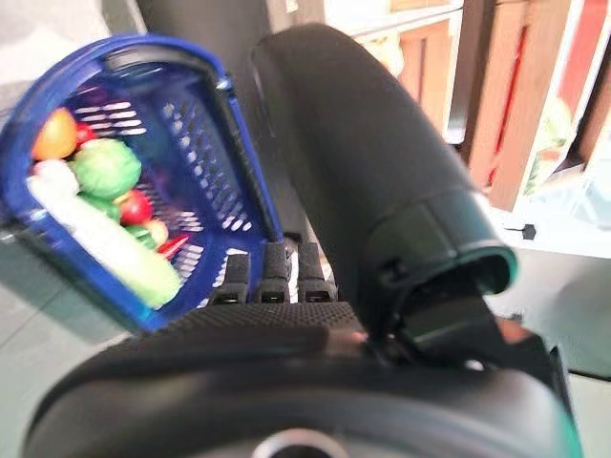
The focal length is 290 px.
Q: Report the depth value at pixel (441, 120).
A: 0.667 metres
